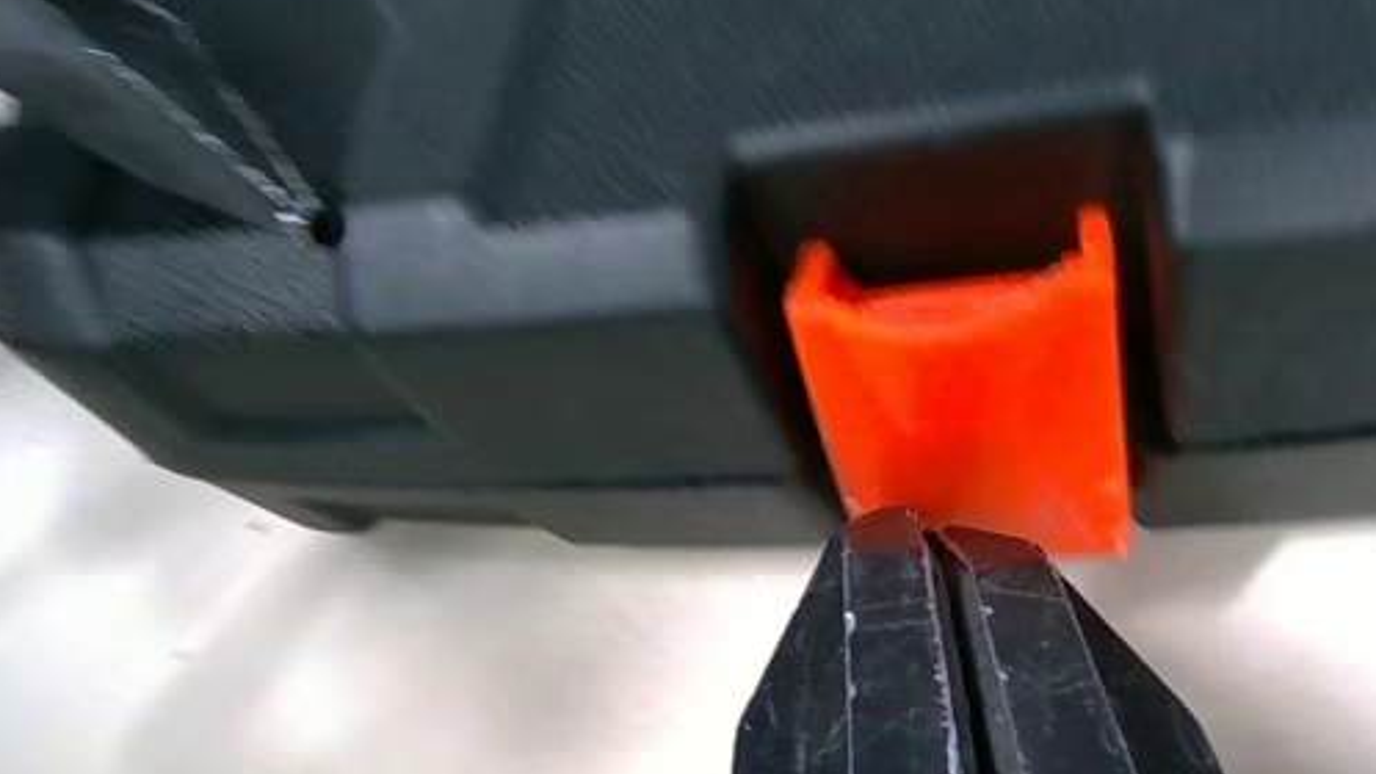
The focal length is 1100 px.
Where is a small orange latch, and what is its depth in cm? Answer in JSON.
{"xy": [968, 388], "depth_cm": 9.0}
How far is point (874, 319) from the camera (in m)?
0.087
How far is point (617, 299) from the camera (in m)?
0.086
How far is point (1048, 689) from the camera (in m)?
0.075
